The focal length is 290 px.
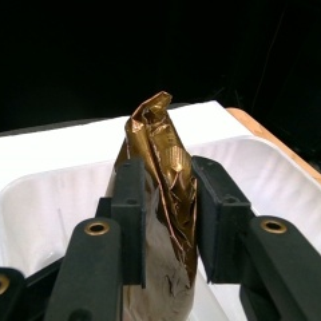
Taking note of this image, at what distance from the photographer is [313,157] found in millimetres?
1521

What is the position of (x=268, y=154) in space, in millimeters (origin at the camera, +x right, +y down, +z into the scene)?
(99, -6, 276)

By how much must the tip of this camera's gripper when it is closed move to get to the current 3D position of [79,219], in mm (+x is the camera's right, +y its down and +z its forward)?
(-69, 43, 125)

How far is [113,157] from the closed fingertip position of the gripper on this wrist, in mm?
264

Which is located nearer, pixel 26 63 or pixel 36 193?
pixel 36 193

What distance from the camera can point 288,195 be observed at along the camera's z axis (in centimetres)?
26.6

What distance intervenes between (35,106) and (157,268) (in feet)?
3.870

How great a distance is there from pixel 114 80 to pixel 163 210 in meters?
1.197

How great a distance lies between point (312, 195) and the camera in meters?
0.247

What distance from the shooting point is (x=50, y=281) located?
6.3cm

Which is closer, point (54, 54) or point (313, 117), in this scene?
point (54, 54)

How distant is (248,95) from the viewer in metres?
1.426

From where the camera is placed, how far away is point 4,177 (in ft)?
1.025

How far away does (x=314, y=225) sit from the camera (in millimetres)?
244

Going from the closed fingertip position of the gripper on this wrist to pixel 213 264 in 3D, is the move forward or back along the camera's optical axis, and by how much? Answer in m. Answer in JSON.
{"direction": "back", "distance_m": 0.031}

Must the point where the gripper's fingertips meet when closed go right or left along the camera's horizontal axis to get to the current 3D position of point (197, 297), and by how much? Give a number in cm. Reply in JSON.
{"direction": "right", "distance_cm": 2.9}

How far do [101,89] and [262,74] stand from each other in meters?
0.717

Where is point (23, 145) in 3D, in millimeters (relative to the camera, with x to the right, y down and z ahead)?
(-173, -19, 355)

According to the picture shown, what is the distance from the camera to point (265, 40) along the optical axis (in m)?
1.248

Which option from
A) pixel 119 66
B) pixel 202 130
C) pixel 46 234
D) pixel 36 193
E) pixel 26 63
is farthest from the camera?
pixel 119 66

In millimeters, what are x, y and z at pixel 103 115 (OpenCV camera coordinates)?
(-260, -204, 1311)

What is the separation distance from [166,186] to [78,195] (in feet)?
0.493

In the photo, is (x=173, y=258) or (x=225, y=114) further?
(x=225, y=114)

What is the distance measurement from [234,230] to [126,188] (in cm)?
3.1

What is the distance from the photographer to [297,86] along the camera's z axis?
4.678 feet

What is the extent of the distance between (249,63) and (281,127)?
1.421 ft

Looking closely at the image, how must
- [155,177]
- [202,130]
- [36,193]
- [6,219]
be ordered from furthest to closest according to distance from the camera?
[202,130] > [36,193] > [6,219] > [155,177]
